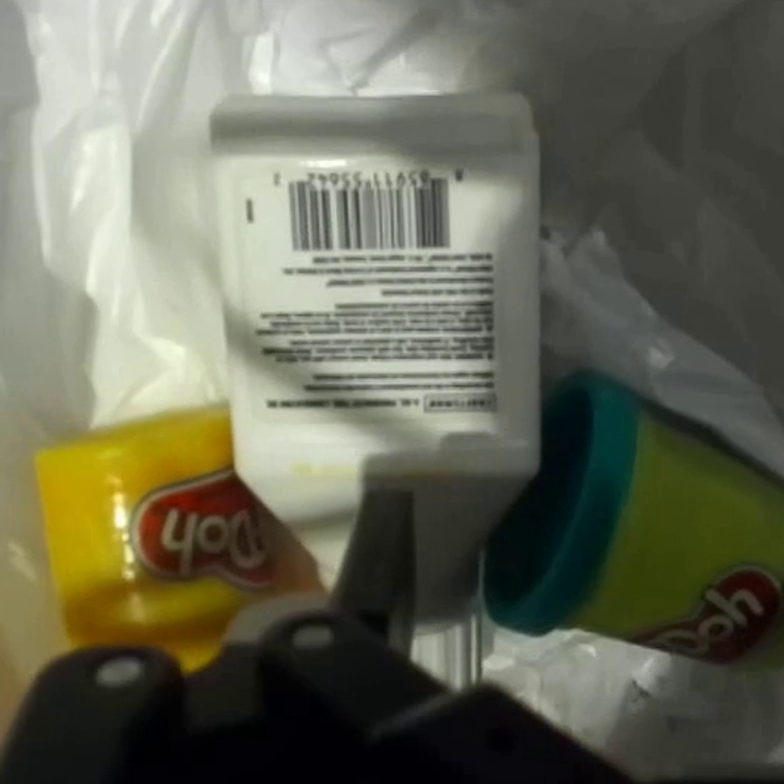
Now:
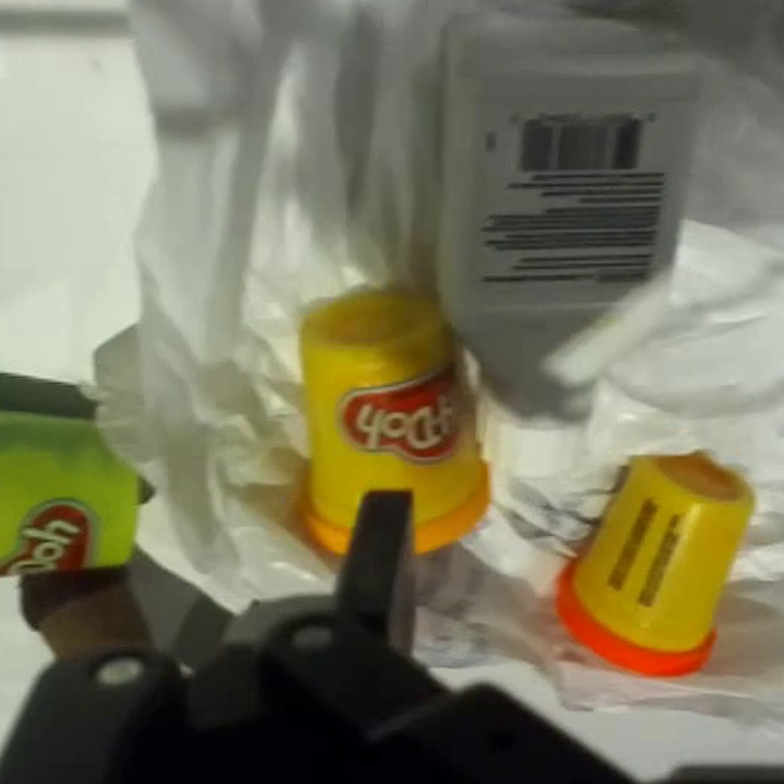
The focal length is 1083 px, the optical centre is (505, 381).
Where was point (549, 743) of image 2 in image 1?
on the gripper
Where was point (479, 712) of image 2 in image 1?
on the gripper
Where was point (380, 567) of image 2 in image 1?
on the gripper
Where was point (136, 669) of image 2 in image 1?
on the gripper
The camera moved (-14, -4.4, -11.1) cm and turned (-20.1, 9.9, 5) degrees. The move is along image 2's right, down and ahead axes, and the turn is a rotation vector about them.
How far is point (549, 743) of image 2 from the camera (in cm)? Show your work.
Match in image 1: it moves with the camera, so can't triangulate
Depth by eye ≈ 9.1 cm
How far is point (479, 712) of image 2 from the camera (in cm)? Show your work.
Match in image 1: it moves with the camera, so can't triangulate
Depth by eye ≈ 9.5 cm
